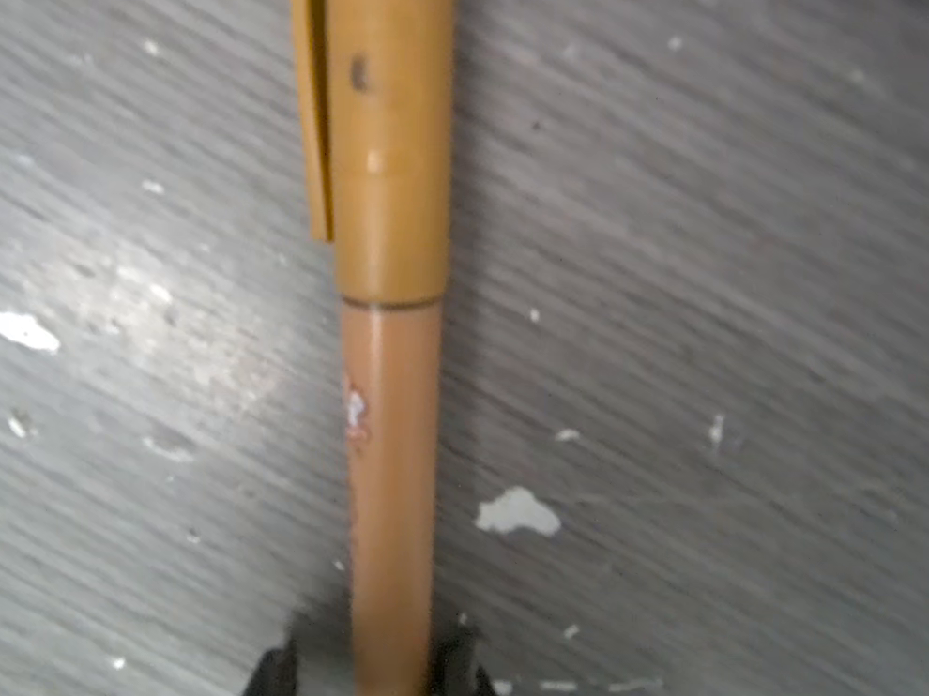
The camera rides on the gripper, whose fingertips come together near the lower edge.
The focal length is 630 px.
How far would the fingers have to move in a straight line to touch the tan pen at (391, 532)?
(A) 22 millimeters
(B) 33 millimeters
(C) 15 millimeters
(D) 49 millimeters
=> (B)
